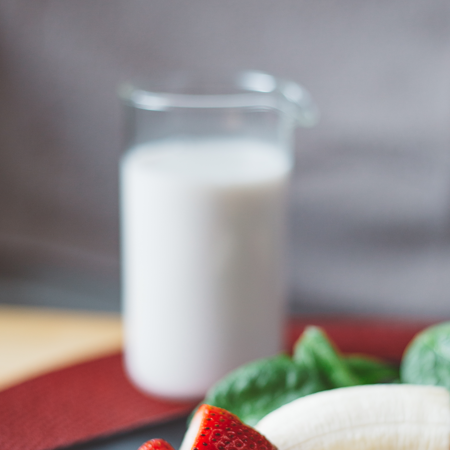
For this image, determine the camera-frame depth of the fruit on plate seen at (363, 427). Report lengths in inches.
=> Close to 17in.
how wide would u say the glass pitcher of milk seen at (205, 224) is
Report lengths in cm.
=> I'd estimate 7cm.
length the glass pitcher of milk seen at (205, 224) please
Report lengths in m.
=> 0.14m end to end.
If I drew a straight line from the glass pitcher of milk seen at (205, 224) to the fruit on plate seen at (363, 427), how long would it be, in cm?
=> Estimated: 13cm.
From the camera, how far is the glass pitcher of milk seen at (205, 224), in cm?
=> Around 51cm.
